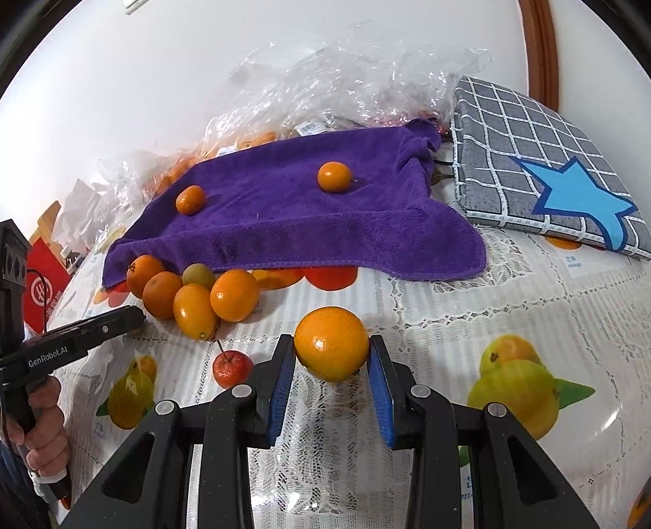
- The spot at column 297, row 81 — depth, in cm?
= 37.3
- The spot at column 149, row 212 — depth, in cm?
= 28.7
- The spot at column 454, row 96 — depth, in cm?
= 26.2
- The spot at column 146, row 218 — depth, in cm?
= 28.1
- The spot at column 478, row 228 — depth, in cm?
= 17.9
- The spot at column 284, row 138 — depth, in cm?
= 37.5
